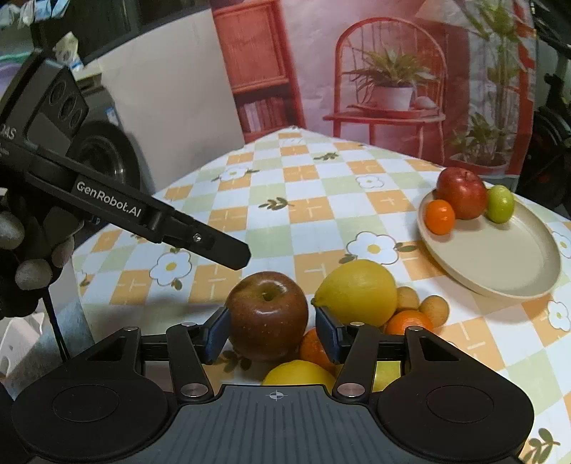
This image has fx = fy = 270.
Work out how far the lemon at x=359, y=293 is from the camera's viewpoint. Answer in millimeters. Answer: The camera is 173 millimeters from the lemon at x=359, y=293.
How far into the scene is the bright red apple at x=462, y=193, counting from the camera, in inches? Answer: Approximately 9.3 inches.
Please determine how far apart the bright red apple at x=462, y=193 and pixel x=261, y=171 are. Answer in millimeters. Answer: Just about 325 millimeters.
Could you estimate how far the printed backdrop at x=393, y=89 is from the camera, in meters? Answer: I'd estimate 0.693 meters.
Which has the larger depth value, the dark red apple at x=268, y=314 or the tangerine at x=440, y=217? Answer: Looks like the tangerine.
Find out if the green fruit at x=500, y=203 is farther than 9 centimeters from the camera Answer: yes
